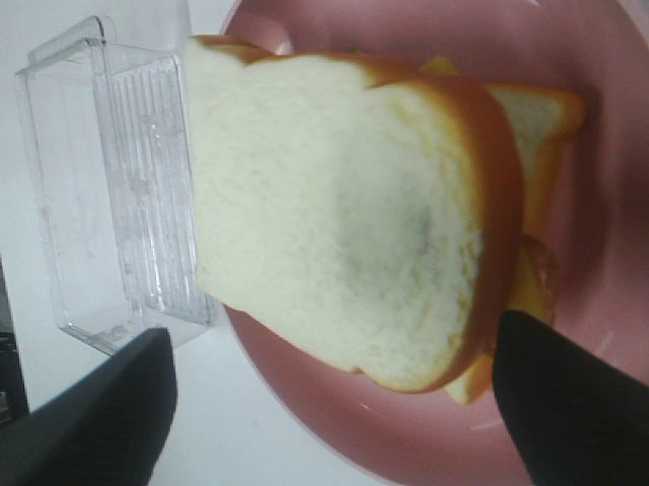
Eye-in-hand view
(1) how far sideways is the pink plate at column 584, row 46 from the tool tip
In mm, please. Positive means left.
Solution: -70
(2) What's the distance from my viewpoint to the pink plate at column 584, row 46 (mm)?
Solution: 136
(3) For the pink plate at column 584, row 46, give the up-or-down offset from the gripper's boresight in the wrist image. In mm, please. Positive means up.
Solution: 68
